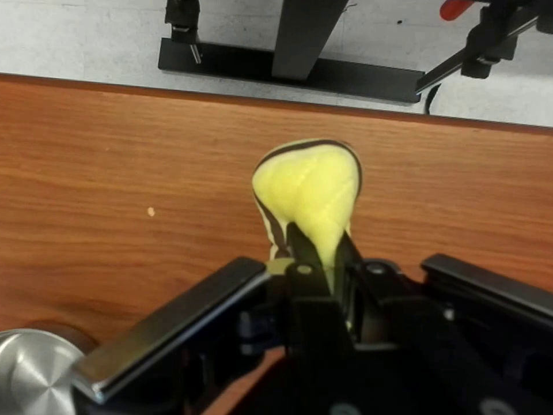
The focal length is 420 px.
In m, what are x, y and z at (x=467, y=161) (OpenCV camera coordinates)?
(0.115, -0.028, 0.264)

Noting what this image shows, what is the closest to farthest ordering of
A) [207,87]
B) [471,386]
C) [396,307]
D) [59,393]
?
[471,386]
[396,307]
[59,393]
[207,87]

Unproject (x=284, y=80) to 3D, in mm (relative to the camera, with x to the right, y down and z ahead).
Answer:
(18, -296, 988)

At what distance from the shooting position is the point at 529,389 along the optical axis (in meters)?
0.105

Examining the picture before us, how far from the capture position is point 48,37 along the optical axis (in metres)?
0.964

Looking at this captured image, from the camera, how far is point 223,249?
26.1cm

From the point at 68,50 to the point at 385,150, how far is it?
3.148ft

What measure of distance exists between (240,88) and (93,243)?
31.36 inches

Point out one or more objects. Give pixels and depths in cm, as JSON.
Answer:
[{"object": "silver pot", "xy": [23, 374], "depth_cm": 22.9}, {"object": "table", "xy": [50, 230], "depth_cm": 25.6}]

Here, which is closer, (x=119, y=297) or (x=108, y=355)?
(x=108, y=355)

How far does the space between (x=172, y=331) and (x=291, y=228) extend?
0.075m

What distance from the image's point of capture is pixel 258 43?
994 mm

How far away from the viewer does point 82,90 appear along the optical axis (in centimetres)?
25.4

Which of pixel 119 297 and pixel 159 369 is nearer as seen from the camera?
pixel 159 369

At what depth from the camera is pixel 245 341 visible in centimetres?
12.1

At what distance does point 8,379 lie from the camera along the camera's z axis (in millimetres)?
227

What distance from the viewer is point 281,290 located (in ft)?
0.414

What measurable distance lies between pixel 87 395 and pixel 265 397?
3.4 cm
